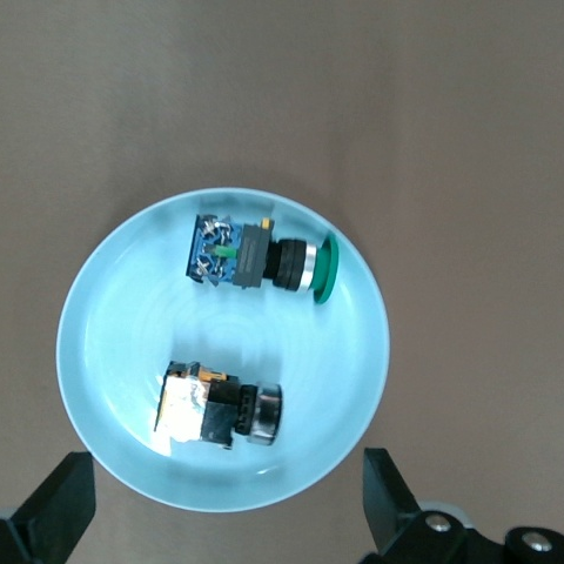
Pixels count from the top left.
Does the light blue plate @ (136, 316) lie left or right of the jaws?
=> left
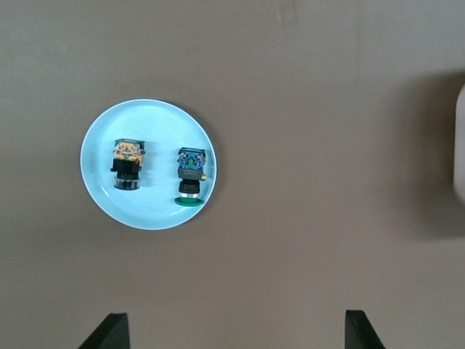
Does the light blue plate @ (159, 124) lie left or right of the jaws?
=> left
